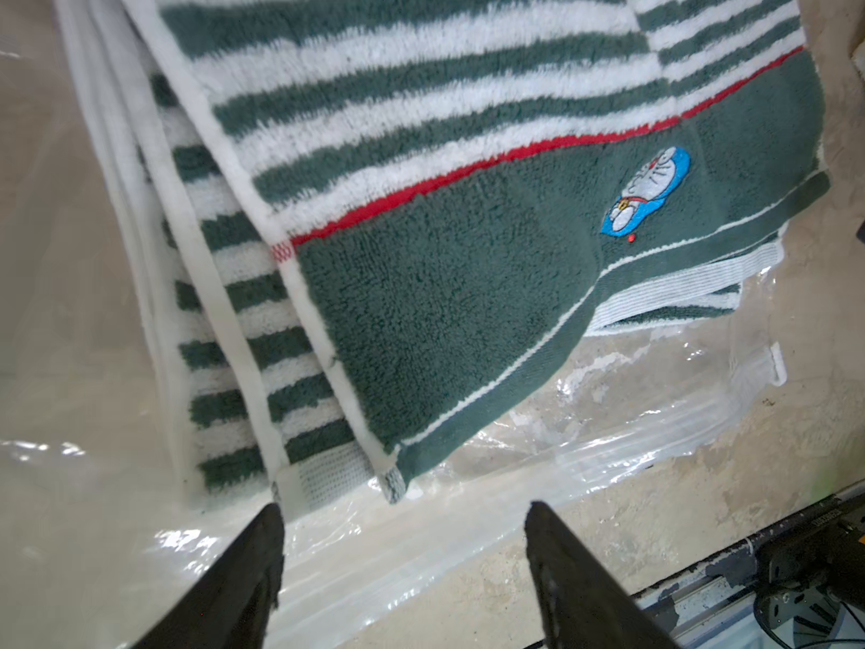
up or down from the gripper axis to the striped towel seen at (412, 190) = up
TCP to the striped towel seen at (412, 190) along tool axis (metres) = 0.049
